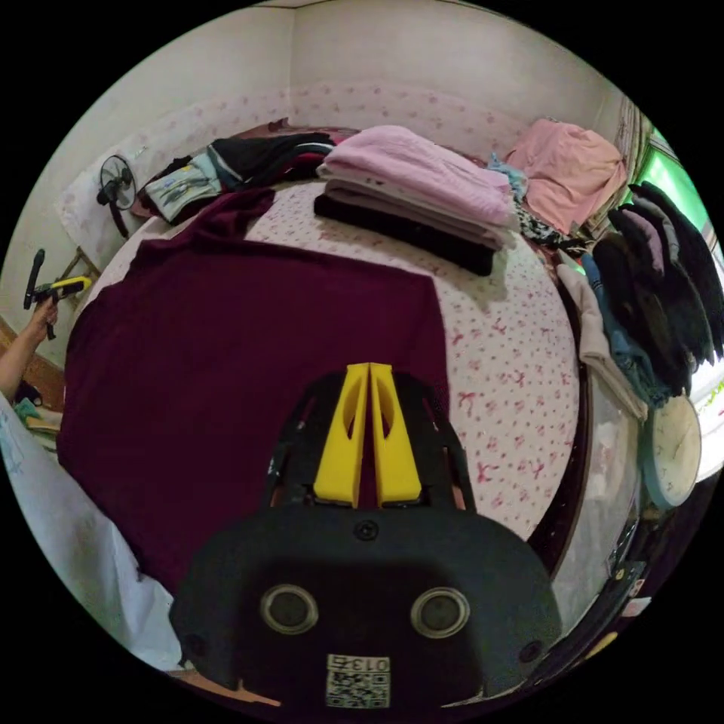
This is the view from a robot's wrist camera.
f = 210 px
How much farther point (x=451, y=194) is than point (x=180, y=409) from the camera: 3.9 cm.
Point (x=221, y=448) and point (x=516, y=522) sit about 36.5 cm from each other.
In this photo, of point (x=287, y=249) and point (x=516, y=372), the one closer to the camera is point (x=516, y=372).
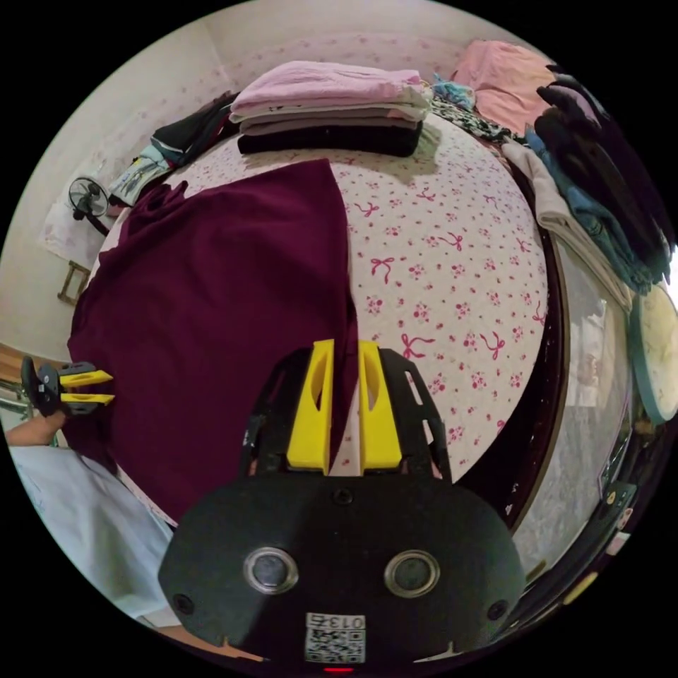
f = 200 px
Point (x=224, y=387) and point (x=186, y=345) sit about 8.0 cm from each other.
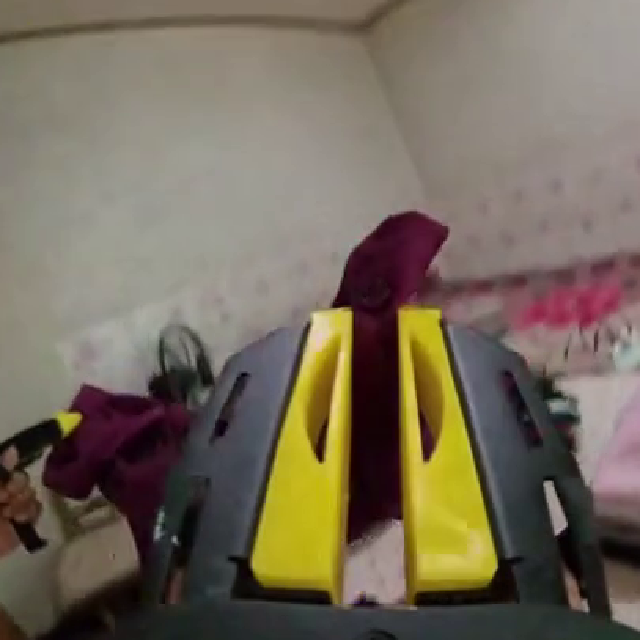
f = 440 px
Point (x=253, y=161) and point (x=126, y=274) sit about 93.6 cm from each other.
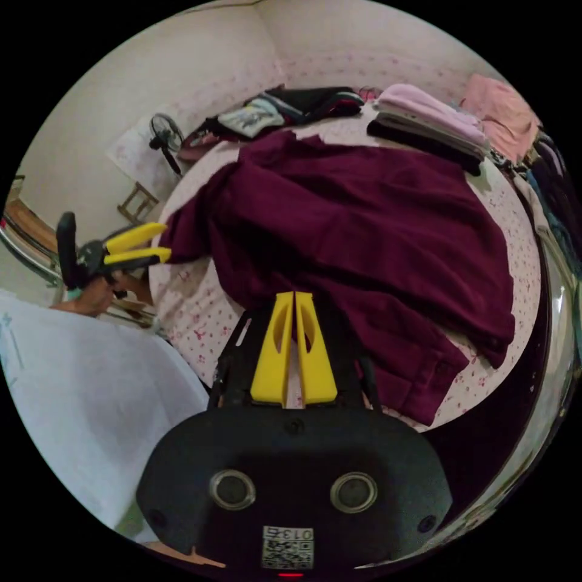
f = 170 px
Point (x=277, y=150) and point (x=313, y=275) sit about 37.7 cm from each other.
